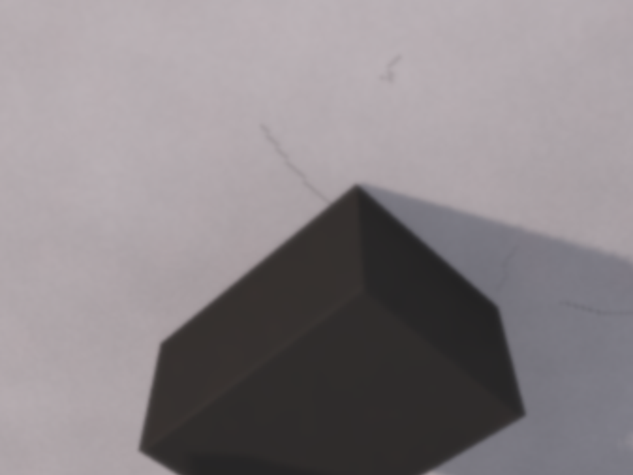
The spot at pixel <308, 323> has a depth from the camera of 10.0 cm.
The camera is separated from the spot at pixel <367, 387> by 10.6 cm.
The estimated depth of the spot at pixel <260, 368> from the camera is 10.4 cm.
